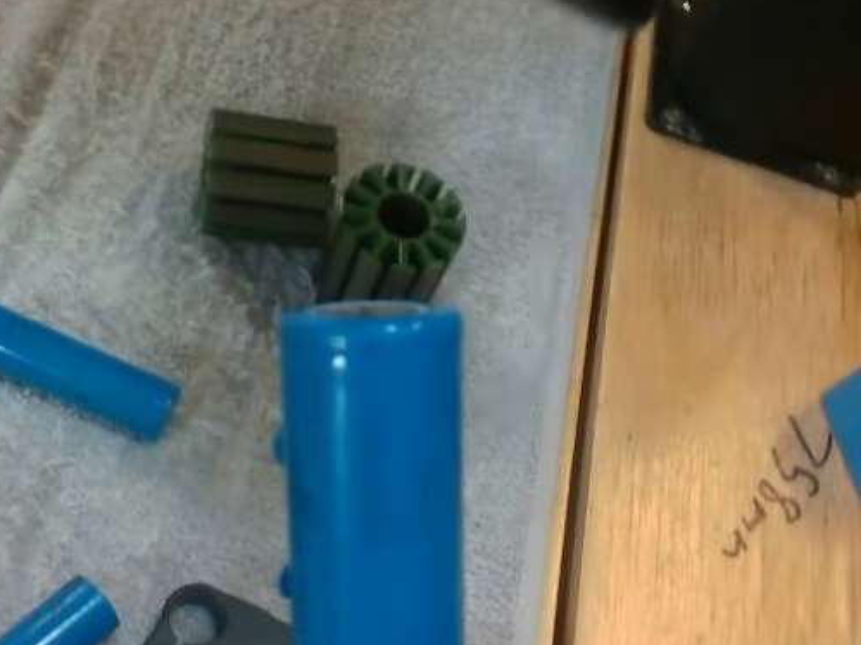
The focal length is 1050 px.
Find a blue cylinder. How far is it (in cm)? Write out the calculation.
Pixel: (371, 369)
Endpoints: (293, 560), (462, 558)
Size in the image = √((462 − 293)² + (560 − 558)²) = 169 px
True size ≈ 1.4 cm
Distance = focal length × true size ÷ size in the image = 1050 × 1.4 ÷ 169 = 8.7 cm
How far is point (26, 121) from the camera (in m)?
0.354
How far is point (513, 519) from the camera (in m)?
0.329
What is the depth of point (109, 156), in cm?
35.6
